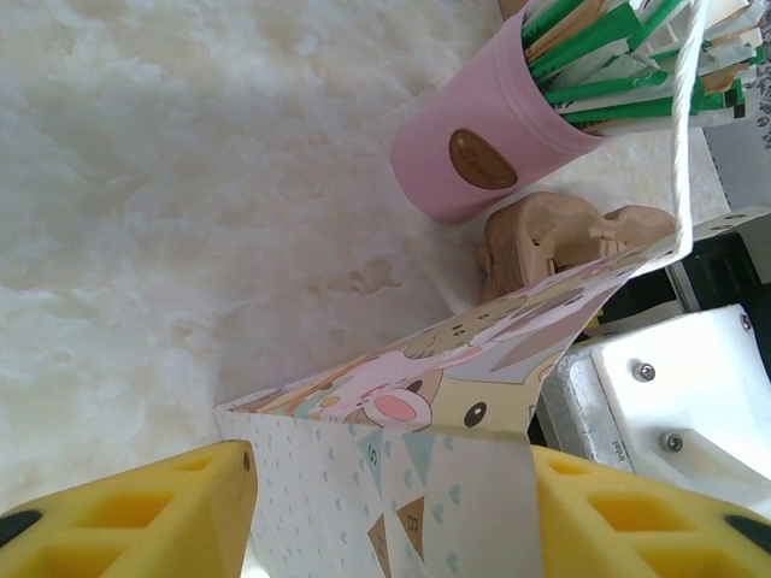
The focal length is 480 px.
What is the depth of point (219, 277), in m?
0.324
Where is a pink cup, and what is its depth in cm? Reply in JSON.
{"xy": [488, 135], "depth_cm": 31.6}
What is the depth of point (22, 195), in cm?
28.1
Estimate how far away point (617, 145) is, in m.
0.571
